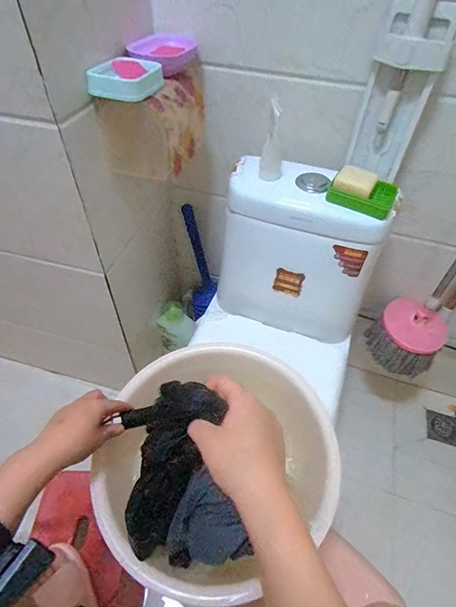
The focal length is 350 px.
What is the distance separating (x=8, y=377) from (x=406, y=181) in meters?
1.31

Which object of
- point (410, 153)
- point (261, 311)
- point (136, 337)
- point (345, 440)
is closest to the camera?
point (410, 153)

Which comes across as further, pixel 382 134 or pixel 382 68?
pixel 382 134

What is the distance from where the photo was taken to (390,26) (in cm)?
58.5

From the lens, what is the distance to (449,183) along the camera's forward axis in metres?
0.75

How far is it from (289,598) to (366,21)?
826 mm

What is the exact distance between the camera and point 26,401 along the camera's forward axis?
1.18 meters

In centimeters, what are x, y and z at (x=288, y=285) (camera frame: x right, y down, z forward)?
(13.1, -4.0, 75.1)

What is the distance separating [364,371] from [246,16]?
1103 mm

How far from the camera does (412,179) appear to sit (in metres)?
0.76

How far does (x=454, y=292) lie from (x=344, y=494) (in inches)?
25.75

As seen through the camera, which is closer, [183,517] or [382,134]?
[183,517]

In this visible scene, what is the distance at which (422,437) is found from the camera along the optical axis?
1.14 m

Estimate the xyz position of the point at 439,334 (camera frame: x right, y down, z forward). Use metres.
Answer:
(0.563, 0.081, 0.928)

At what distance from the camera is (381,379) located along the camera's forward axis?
125.6cm

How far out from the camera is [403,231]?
0.84 meters

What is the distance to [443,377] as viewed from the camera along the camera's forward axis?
1.20 m

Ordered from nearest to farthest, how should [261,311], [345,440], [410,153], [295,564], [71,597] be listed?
1. [295,564]
2. [71,597]
3. [410,153]
4. [261,311]
5. [345,440]

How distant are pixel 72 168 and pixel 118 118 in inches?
4.58

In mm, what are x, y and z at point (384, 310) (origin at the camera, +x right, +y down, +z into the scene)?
(426, 19, 953)

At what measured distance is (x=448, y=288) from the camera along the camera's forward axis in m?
0.85

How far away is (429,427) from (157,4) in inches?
53.79

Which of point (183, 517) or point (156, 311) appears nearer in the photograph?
point (183, 517)
